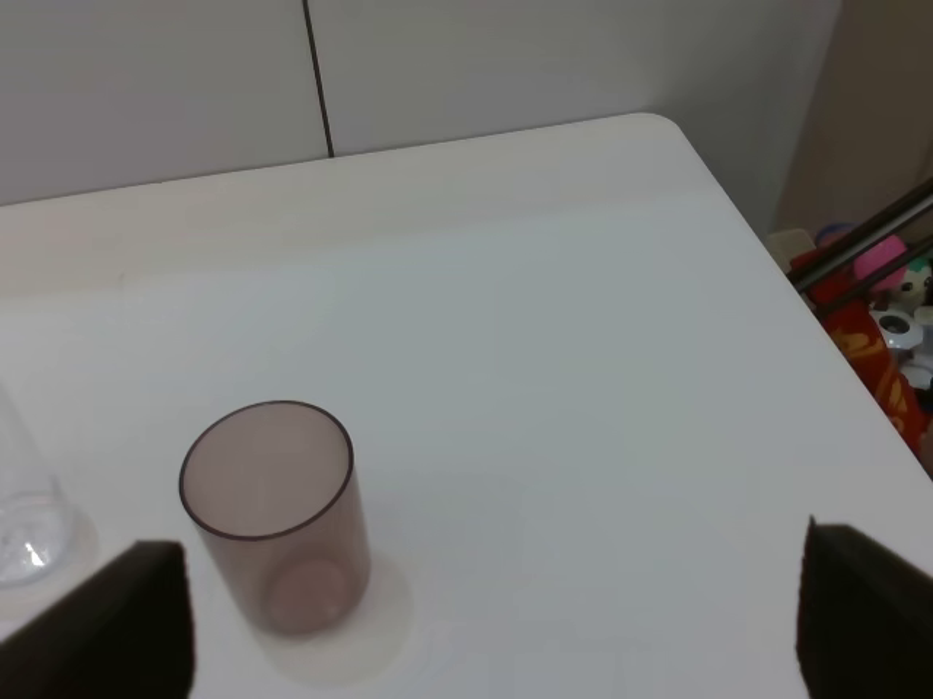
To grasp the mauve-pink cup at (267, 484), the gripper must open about 0.06 metres.
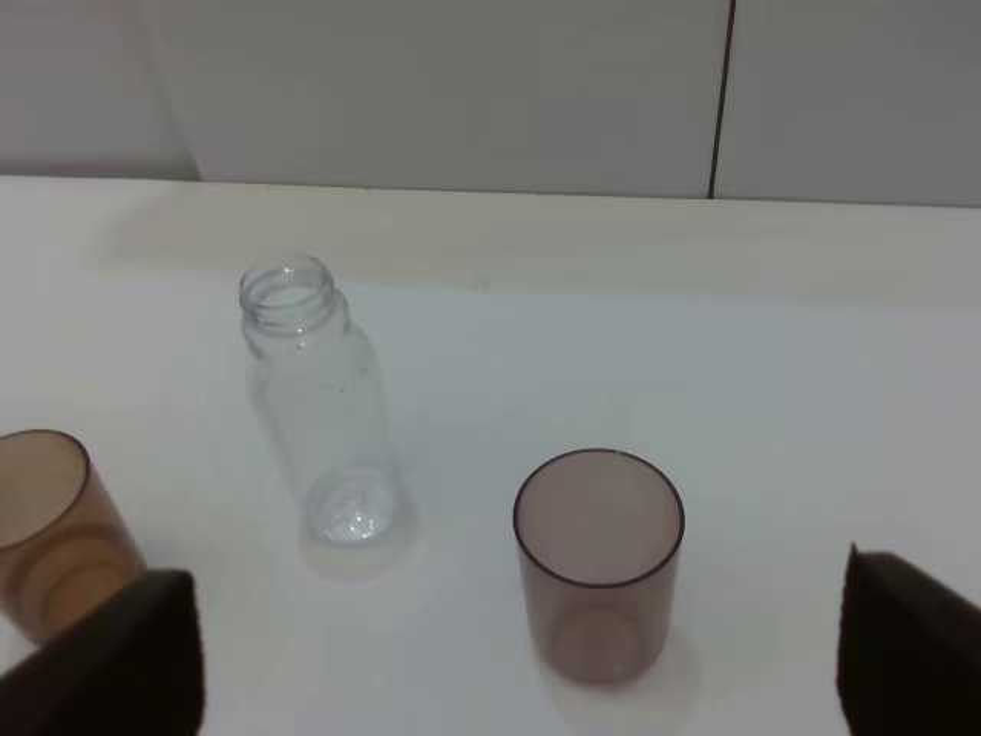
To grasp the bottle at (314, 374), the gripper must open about 0.06 metres.
